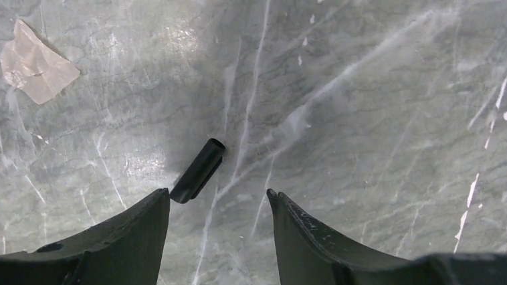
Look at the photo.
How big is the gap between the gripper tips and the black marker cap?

0.022 m.

